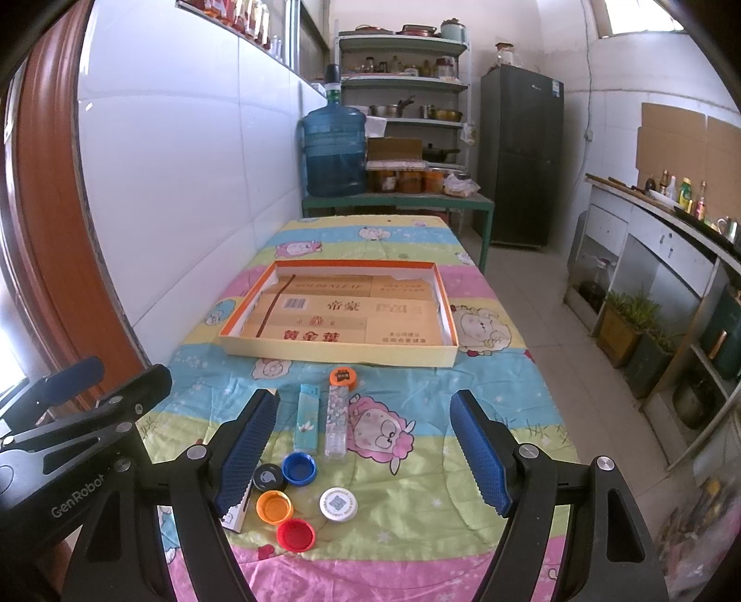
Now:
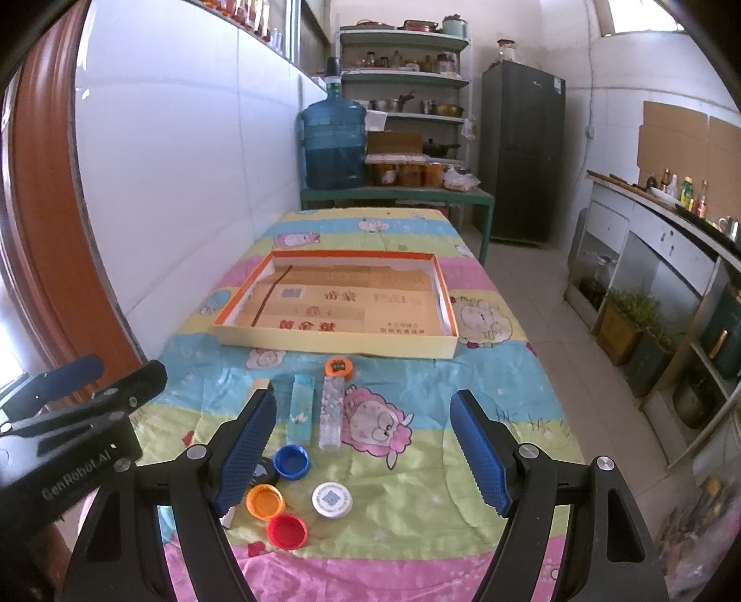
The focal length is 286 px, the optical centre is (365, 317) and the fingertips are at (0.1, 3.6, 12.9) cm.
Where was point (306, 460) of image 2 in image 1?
[313, 466]
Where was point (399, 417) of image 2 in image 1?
[401, 425]
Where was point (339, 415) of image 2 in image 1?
[344, 423]
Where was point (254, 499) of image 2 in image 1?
[263, 505]
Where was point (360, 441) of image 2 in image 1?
[364, 448]
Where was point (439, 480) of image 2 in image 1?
[439, 484]
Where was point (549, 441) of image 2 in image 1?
[547, 445]
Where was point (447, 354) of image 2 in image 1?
[447, 362]
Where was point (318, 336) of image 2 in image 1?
[322, 346]
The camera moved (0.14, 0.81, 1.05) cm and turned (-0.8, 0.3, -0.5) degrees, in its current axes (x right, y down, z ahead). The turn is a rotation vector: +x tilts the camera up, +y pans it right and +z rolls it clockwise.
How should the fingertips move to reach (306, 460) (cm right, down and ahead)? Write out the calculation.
Same point in image 1: (313, 466)
Lens distortion: too large to triangulate
Estimated depth: about 21.6 cm
Right of the camera: about -4.9 cm
Down from the camera: about 12.0 cm
From the fingertips = (right, down, depth) - fingertips = (-4.9, 12.0, 21.6) - (0.1, 3.6, 12.9) = (-5.0, 8.4, 8.7) cm
Between the fingers? no
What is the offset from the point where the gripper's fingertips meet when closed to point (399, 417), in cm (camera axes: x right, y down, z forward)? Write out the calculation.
Same point in image 1: (401, 425)
Lens distortion: small
With the camera's turn undone = (401, 425) rotated by (0.8, -0.3, 0.5) degrees = (398, 421)
Shift in y = 421 - 417 = 4 px, too small to triangulate
Estimated depth: about 25.9 cm
Right of the camera: about 3.3 cm
Down from the camera: about 9.5 cm
From the fingertips = (right, down, depth) - fingertips = (3.3, 9.5, 25.9) - (0.1, 3.6, 12.9) = (3.2, 5.9, 13.0) cm
Between the fingers? no
